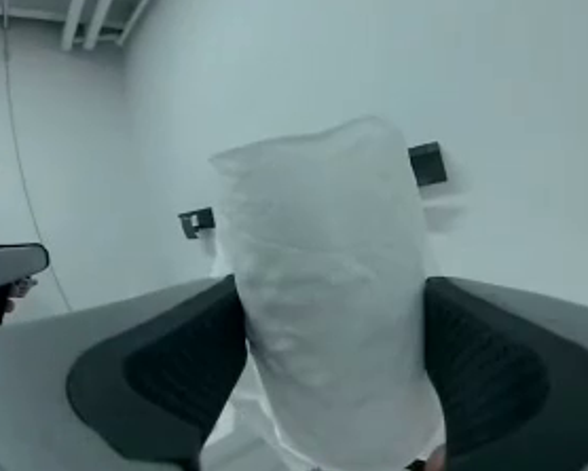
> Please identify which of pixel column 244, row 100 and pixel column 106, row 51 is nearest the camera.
pixel column 244, row 100
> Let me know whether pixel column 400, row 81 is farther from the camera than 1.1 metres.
nope
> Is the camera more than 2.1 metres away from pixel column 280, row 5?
nope
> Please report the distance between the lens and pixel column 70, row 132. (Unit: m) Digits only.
2.16
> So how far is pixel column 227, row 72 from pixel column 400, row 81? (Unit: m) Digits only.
0.86
